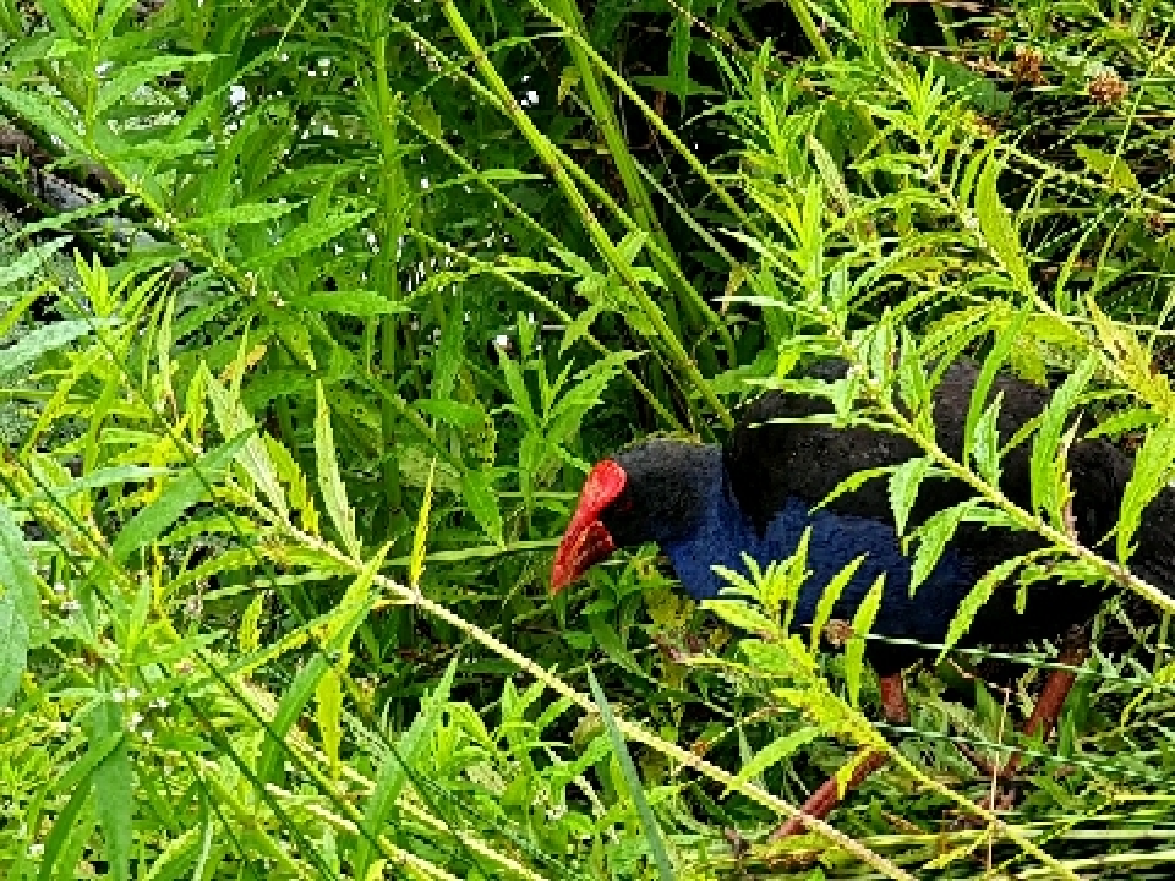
Operator: How far does the serrated leaf near (334, 478) lie from the point of view of this shot? Answer in centimetres. Return JSON.
Robot: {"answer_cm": 114.5}
